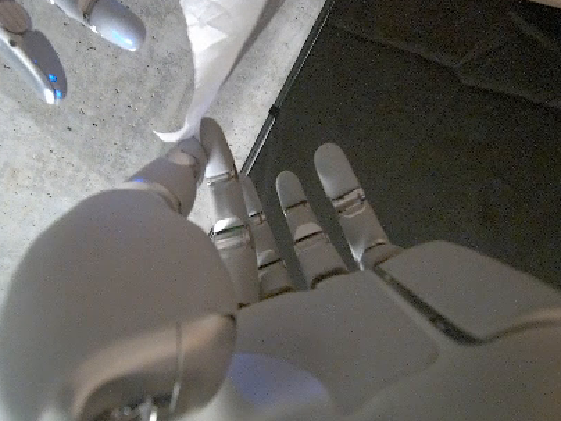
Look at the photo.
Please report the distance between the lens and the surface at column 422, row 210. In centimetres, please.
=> 52.3
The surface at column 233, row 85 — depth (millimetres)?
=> 818
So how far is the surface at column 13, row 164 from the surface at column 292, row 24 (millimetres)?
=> 743
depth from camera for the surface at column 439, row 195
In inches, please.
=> 20.0
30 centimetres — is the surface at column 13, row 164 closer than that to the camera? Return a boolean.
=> false
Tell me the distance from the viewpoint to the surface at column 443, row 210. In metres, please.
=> 0.501
